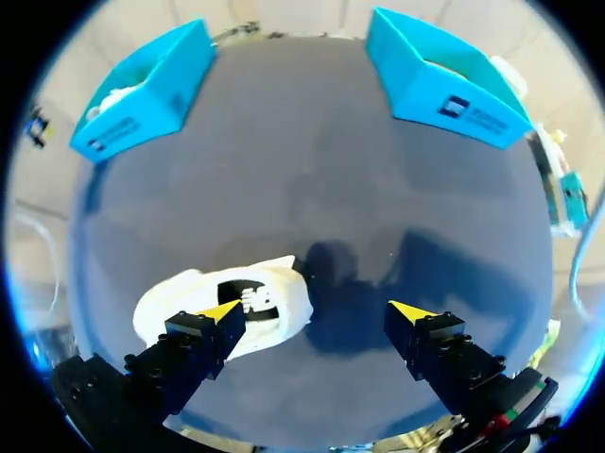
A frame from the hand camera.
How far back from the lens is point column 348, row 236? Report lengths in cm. 27.1
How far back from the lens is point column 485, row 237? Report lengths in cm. 28.3
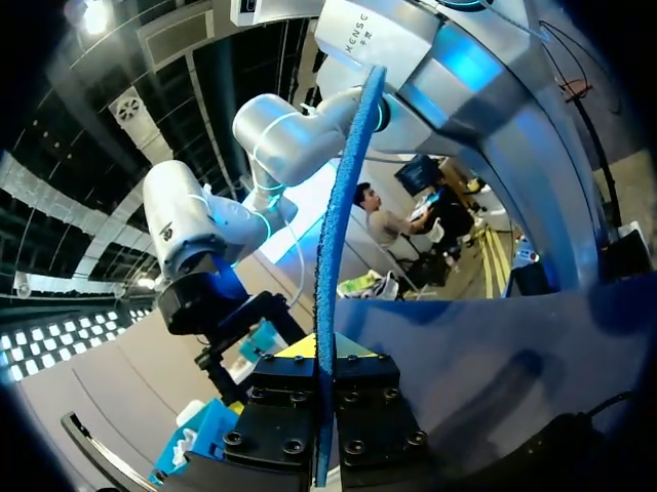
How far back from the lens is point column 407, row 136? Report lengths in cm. 43.6
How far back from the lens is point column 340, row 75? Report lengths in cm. 39.5
